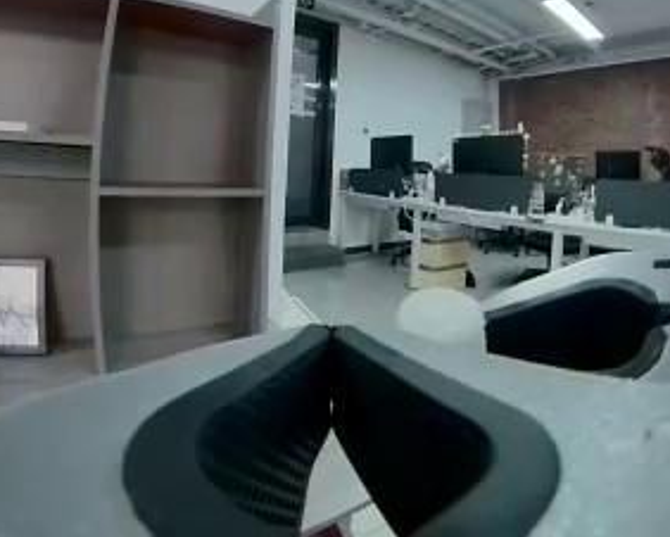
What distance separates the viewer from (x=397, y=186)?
128.26 inches

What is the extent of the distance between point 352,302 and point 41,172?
263.6cm

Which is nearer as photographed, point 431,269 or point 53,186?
point 53,186

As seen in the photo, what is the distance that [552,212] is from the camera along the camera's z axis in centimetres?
224.8

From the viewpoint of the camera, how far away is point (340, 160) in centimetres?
398.0

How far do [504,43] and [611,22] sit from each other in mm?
1427

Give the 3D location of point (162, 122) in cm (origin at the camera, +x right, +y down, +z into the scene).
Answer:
(-30.3, -23.8, 54.5)

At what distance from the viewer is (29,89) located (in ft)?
1.352

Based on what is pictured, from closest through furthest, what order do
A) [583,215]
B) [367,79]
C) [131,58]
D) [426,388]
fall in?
[426,388] → [131,58] → [583,215] → [367,79]

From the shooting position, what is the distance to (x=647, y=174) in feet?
11.738

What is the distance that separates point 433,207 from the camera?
2821mm

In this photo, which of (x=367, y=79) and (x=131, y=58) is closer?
(x=131, y=58)

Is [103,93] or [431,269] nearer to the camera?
[103,93]

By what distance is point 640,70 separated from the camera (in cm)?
339.7

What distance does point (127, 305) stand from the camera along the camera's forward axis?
0.605m

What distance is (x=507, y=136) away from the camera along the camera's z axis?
7.416 feet

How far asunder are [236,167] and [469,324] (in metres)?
0.595

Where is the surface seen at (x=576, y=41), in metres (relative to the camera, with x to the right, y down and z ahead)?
(3.394, -2.856, 3.661)

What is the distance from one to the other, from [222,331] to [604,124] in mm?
5530

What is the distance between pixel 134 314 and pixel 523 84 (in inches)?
240.14

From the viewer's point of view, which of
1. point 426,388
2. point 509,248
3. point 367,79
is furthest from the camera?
point 509,248

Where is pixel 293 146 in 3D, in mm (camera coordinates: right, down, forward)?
(-471, -1347, 3807)

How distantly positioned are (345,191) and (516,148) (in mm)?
2050
